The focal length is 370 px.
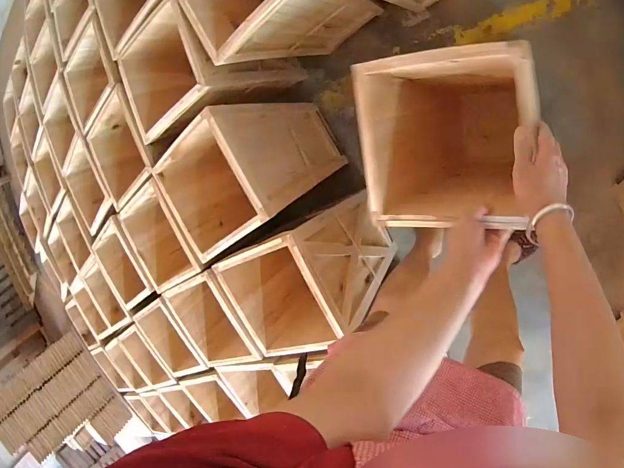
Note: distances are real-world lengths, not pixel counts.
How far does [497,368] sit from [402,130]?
44.6 cm

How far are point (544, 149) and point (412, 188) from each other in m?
0.272

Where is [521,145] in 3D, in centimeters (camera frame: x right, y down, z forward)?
(24.3, -11.0, 38.4)

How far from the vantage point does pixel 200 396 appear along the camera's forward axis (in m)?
1.157

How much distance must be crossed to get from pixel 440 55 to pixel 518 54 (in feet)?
0.351

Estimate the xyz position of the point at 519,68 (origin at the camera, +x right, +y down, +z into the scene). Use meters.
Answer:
(0.246, -0.213, 0.379)

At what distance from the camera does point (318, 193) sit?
41.76 inches

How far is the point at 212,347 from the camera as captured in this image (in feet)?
3.475

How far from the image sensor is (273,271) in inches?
36.38

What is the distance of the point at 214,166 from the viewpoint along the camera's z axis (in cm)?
92.8

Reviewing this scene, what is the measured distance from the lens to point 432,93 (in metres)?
0.740

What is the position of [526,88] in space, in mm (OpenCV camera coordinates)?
(258, -190, 387)

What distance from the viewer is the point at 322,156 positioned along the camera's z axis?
94.6 centimetres

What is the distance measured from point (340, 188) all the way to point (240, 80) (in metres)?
0.447

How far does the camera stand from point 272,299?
911 mm

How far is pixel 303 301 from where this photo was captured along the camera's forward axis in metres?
0.951

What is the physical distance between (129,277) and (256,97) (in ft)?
2.432
